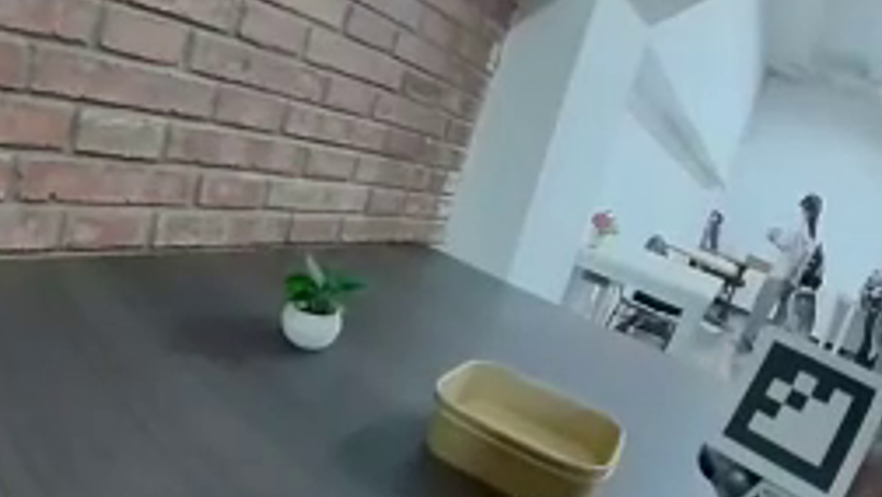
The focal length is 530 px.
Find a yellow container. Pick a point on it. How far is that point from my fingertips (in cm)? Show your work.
Where the fingertips would meet: at (543, 489), depth ≈ 11.0 cm
Yellow container: at (488, 442), depth ≈ 41.1 cm
Ahead = object depth - fingertip depth = 41.1 - 11.0 = 30.1 cm
Right of the fingertips ≈ -2.3 cm
Down from the fingertips ≈ 10.5 cm
Total distance = √(ahead² + right² + down²) = √(30.1² + (-2.3)² + 10.5²) = 32.0 cm
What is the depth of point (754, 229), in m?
5.079
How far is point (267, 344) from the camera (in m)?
0.521
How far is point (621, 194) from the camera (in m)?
2.567
